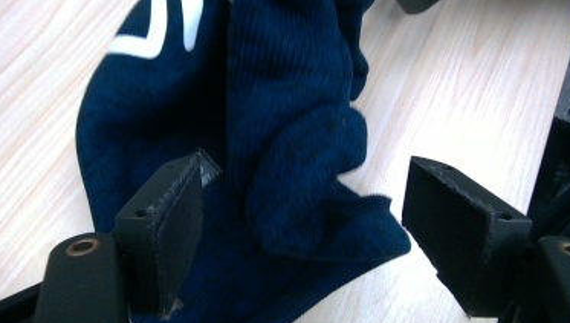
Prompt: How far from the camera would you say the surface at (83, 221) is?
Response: It's roughly 20.3cm from the lens.

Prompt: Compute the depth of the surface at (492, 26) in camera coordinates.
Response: Estimated at 26.7cm.

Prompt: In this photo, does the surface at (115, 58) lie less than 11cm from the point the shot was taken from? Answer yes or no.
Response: no

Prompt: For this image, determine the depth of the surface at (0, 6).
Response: Looks like 24.7cm.

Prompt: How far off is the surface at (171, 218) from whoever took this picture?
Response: Estimated at 7.7cm.

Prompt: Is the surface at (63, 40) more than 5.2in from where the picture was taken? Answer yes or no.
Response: yes

